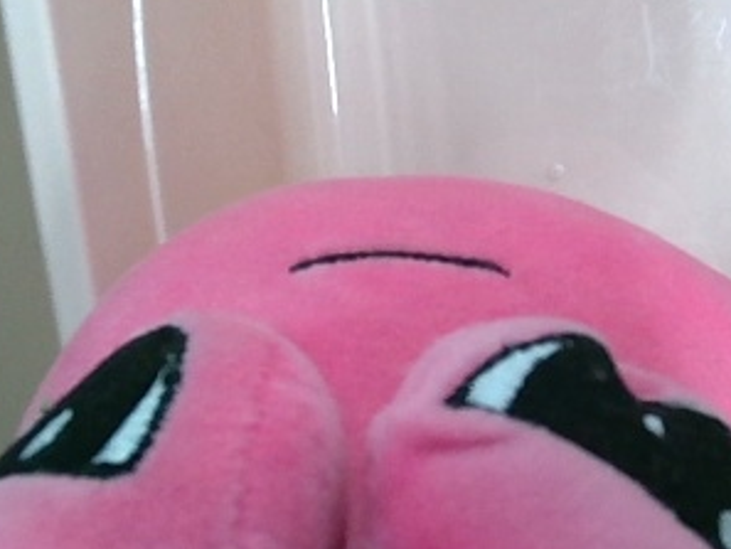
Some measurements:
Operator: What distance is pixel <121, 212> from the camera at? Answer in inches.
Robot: 11.3 inches
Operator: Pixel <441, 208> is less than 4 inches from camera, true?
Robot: no
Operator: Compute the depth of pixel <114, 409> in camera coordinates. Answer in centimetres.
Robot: 11.0 centimetres
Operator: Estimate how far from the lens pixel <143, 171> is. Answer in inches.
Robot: 11.7 inches
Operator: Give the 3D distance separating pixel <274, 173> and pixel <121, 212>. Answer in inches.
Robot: 3.1 inches
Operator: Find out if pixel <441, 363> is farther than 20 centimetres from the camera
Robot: no
